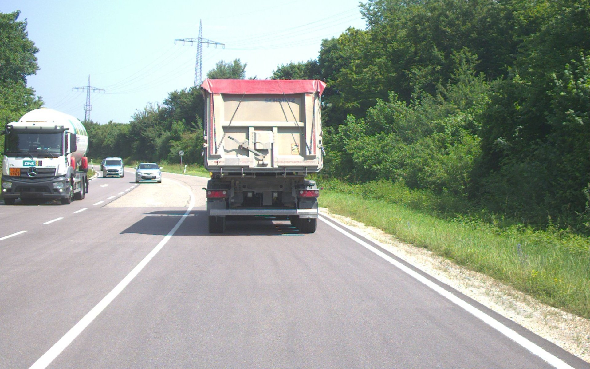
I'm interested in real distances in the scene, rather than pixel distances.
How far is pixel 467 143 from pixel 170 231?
20.2 m

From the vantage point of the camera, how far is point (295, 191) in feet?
74.3

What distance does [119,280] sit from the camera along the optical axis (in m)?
13.9

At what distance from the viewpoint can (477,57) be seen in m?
61.3

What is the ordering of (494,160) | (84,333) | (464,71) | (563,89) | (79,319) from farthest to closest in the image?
(464,71), (494,160), (563,89), (79,319), (84,333)

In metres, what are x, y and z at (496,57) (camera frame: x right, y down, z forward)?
(12.22, -7.34, 63.26)

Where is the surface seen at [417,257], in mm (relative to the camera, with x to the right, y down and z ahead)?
(2175, 1336, 18354)

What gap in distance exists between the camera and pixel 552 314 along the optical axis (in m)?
11.5

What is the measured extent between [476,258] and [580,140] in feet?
36.9

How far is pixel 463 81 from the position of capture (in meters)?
61.0

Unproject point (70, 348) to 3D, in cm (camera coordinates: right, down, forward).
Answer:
(-186, 139, 877)

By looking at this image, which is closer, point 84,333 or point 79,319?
point 84,333

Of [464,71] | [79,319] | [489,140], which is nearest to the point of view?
[79,319]

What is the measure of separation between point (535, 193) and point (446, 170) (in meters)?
9.95

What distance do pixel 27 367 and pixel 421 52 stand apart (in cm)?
6060

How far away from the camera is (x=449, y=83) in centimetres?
5212

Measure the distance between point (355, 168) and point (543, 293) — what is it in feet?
162

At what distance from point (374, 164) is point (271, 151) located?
30.4 m

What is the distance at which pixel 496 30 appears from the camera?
202ft

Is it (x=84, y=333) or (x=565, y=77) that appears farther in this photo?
(x=565, y=77)

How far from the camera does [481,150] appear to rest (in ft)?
122

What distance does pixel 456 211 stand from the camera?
3317 centimetres

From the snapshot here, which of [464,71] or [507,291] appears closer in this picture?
[507,291]
